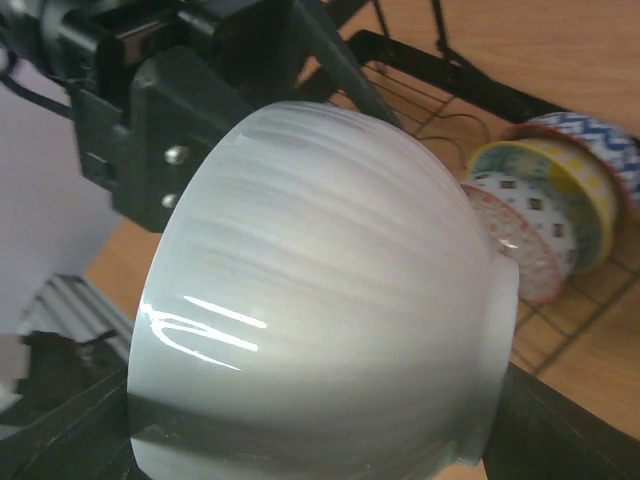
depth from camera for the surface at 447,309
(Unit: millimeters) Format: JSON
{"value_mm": 81}

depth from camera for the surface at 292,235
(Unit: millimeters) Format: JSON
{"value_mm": 76}

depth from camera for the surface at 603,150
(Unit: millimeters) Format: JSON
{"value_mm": 256}

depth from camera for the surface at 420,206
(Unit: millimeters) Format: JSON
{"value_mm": 87}

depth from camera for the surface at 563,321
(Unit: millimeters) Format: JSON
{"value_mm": 323}

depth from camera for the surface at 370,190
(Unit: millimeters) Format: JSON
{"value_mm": 83}

